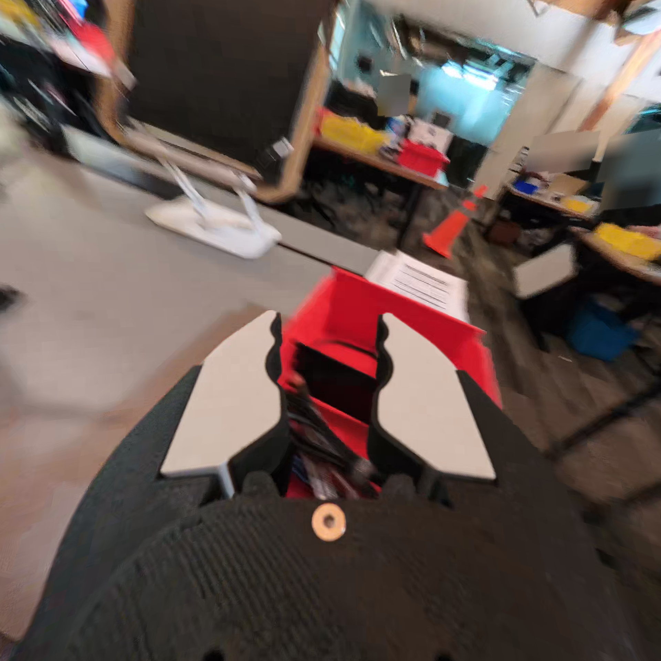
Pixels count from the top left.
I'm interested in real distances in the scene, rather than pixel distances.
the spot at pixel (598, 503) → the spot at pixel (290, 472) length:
1623 mm
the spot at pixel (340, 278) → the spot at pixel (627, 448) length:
2066 mm
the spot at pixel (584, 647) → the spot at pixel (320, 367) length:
266 mm
